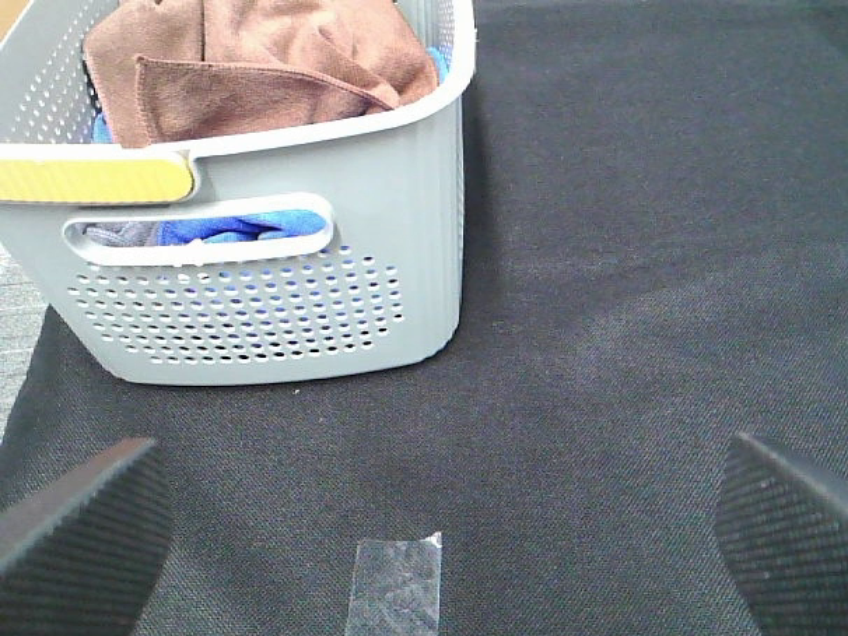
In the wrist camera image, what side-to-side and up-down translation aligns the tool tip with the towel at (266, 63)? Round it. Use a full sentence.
In the plane perpendicular to the gripper's axis, the tool must move to align with the towel by 12 cm left and 6 cm up.
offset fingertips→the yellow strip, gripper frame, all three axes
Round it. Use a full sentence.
For the jaws to reach the yellow strip, they need to travel 14 cm left, 2 cm up and 18 cm forward.
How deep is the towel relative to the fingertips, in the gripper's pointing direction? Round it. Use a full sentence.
The axial distance from the jaws to the towel is 40 cm.
